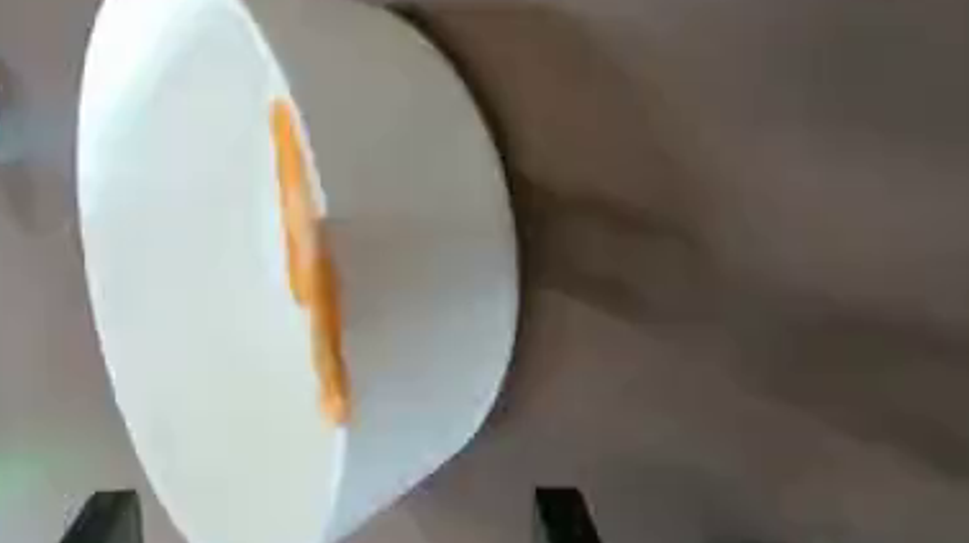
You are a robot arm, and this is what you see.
Operator: Does moving the brush located at (x=311, y=257) to where the plate located at (x=175, y=295) is mean moving it farther from the camera or closer to the camera?
Robot: farther
Operator: Looking at the image, are the gripper's fingertips to the left or to the right of the plate located at (x=175, y=295)?
Robot: right
Operator: Quick question: up or down in the image to get the gripper away from the plate located at (x=175, y=295)?
Robot: down
Operator: To be horizontally centred in the wrist-camera photo, does the brush located at (x=311, y=257) need to move right or left?
Robot: right
